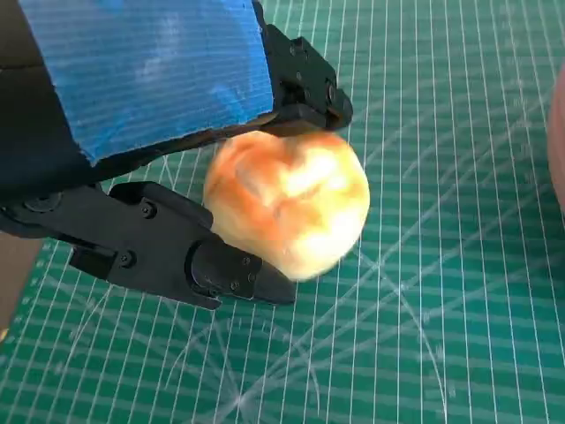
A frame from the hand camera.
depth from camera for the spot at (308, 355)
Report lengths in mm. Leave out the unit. 159
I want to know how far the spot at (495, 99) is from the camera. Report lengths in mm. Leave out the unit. 206
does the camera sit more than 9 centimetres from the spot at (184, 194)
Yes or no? Yes.
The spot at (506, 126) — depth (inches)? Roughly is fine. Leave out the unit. 8
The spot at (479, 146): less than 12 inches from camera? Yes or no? Yes.
